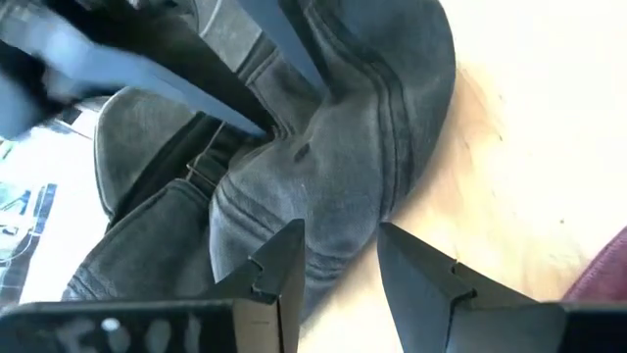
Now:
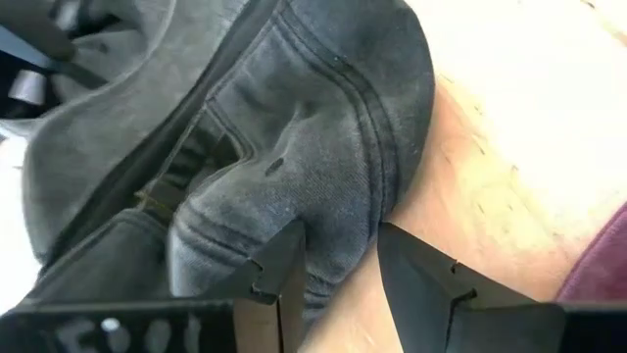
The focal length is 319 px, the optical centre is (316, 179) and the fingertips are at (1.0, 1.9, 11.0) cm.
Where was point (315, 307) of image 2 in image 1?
[327, 279]
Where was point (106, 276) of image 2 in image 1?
[159, 234]
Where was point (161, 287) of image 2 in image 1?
[202, 248]
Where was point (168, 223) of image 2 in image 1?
[211, 192]
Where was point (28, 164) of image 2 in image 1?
[99, 136]
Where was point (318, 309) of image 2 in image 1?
[331, 279]
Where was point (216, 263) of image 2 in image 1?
[244, 232]
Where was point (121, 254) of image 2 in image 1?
[172, 216]
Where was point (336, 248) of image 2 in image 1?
[348, 228]
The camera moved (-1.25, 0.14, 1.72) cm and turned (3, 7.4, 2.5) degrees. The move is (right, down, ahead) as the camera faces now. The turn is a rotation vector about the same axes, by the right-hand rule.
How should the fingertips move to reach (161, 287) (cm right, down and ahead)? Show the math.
Same point in image 1: (202, 248)
Lens distortion: small, but there's too little parallax to triangulate reliably
Depth ≈ 13.4 cm
Right of the camera = (x - centre x) × depth / focal length = (161 - 316) × 13.4 / 319 = -6.5 cm
Down from the camera = (y - centre y) × depth / focal length = (287 - 179) × 13.4 / 319 = 4.5 cm
From the fingertips = (right, down, depth) - fingertips = (-6.5, 4.5, 13.4) - (1.0, 1.9, 11.0) = (-7.5, 2.6, 2.4) cm
Is that point where the fingertips would close? no
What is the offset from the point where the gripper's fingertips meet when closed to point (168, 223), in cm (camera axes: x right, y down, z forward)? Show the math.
Same point in image 1: (211, 192)
Lens distortion: small
With the camera's turn undone = (211, 192) rotated by (-3, -7.4, -2.5) degrees = (164, 216)
Parallax in y = 216 - 223 = -7 px, too small to triangulate
Depth ≈ 14.6 cm
Right of the camera = (x - centre x) × depth / focal length = (168 - 316) × 14.6 / 319 = -6.8 cm
Down from the camera = (y - centre y) × depth / focal length = (223 - 179) × 14.6 / 319 = 2.0 cm
From the fingertips = (right, down, depth) - fingertips = (-6.8, 2.0, 14.6) - (1.0, 1.9, 11.0) = (-7.8, 0.1, 3.6) cm
Is that point where the fingertips would close? no
